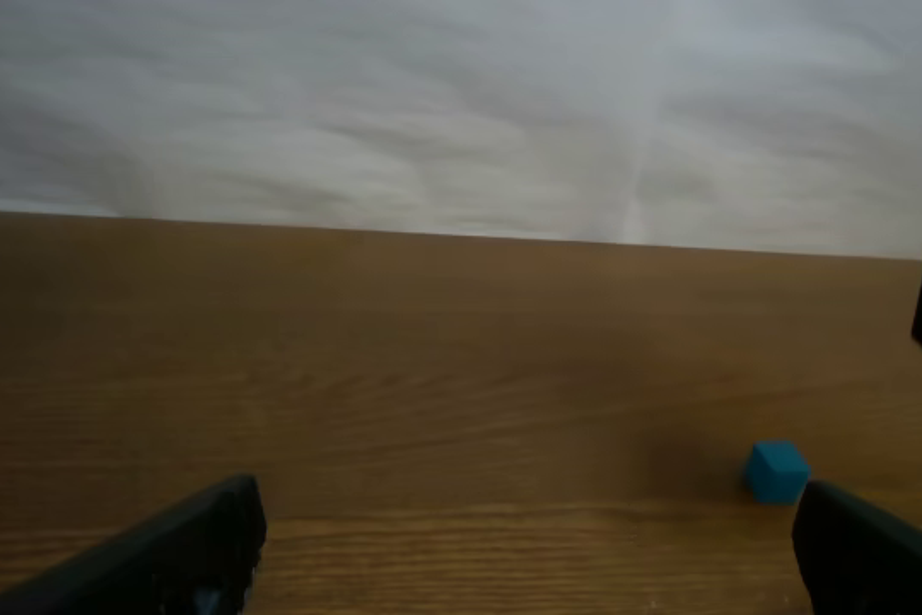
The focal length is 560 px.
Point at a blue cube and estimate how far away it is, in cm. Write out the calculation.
Position in the image: (779, 470)
Opposite edges: (778, 441), (778, 503)
Apparent size = 503 − 441 = 62 px
Actual size ≈ 3.7 cm
Depth = focal length × actual size / apparent size = 560 × 3.7 / 62 = 33.4 cm
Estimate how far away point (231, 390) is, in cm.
36.8
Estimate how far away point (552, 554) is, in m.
0.29
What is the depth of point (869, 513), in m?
0.08
